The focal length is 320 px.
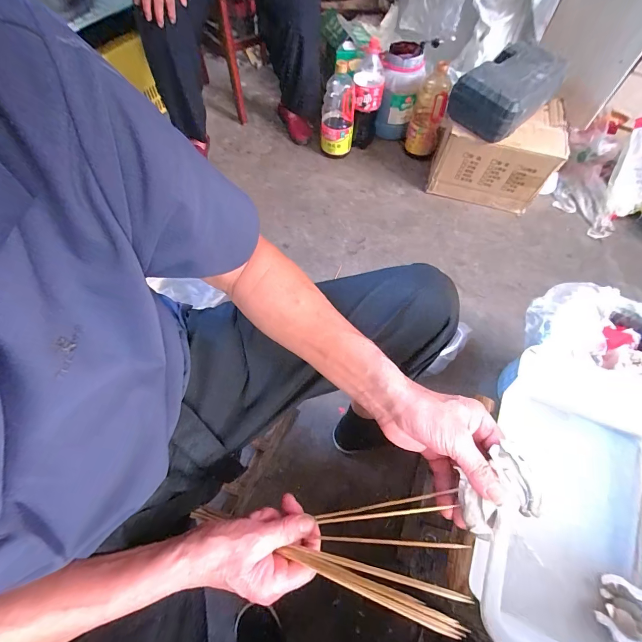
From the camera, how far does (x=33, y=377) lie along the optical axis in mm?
187

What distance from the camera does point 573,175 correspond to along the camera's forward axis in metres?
1.092

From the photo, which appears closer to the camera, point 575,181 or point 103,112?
point 103,112

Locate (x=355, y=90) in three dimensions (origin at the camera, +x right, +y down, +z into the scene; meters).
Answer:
(0.106, -0.716, 0.994)

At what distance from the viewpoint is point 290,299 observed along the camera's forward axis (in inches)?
13.55

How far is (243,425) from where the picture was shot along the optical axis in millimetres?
385

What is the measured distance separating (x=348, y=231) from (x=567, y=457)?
0.741 metres

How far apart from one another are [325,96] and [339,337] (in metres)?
1.031

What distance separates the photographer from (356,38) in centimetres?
107.2

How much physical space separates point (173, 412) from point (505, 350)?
803 mm

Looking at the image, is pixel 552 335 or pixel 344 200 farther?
pixel 344 200

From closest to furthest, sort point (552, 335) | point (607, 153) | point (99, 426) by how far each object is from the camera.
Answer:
point (99, 426)
point (552, 335)
point (607, 153)

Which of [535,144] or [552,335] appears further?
[535,144]

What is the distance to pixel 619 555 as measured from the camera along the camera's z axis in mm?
426

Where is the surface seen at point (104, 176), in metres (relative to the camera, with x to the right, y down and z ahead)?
(-0.120, -0.080, 0.180)

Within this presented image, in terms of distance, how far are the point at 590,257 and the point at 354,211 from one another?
0.743m

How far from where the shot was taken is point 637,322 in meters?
0.617

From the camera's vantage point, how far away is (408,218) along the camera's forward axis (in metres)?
1.038

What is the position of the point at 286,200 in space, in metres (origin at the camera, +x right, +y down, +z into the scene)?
(-0.117, -0.411, 1.099)

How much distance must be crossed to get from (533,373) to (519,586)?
11.97 inches

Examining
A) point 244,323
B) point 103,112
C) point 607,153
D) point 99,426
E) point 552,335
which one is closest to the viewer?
point 103,112

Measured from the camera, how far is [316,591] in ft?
2.036

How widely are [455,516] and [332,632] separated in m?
0.507
